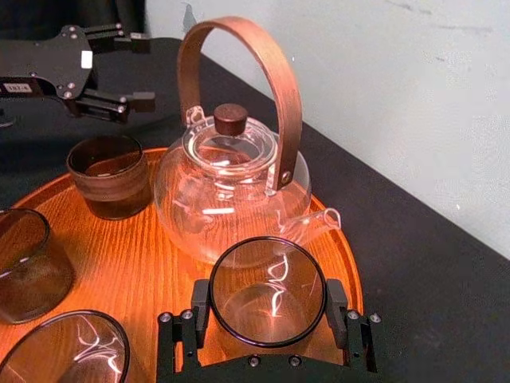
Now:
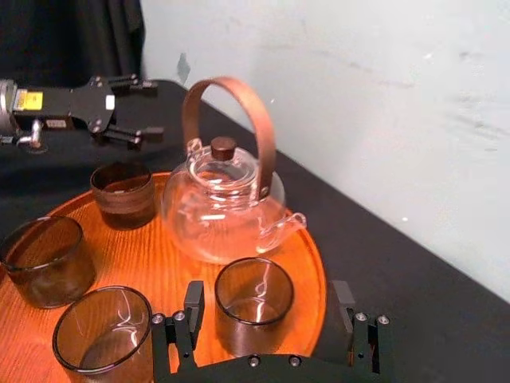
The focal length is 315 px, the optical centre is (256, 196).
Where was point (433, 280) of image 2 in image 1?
[499, 289]
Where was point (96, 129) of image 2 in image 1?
[67, 95]
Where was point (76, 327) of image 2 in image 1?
[32, 366]
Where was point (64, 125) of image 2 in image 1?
[29, 90]
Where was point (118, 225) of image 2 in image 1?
[105, 213]
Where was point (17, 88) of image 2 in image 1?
out of view
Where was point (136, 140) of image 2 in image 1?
[120, 109]
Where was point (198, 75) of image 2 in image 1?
hidden
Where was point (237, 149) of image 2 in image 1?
[248, 120]
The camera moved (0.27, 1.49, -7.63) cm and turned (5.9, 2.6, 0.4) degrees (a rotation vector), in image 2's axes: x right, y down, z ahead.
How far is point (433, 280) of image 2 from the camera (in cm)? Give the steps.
In image 1: (499, 289)
Lens distortion: small
With the camera's turn undone = (499, 289) rotated by (-5.9, -2.6, -0.4) degrees = (486, 320)
Parallax in x = 486 - 433 = 53 px
Pixels from centre = 486 - 256 = 230 px
Depth = (focal length * move right - pixels from centre * move ahead) / parallax = (315 * 0.27 - 230 * (-7.63)) / 53 = (85.05 - (-1754.9)) / 53 = 1839.95 / 53 = 34.7 cm
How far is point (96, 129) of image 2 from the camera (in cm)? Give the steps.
In image 1: (67, 95)
Lens distortion: small
With the camera's turn undone = (67, 95) rotated by (-5.9, -2.6, -0.4) degrees = (52, 129)
Parallax in x = 52 - 96 = -44 px
Pixels from centre = 52 - 256 = -204 px
Depth = (focal length * move right - pixels from centre * move ahead) / parallax = (315 * 0.27 - (-204) * (-7.63)) / (-44) = (85.05 - 1556.52) / (-44) = -1471.47 / (-44) = 33.4 cm
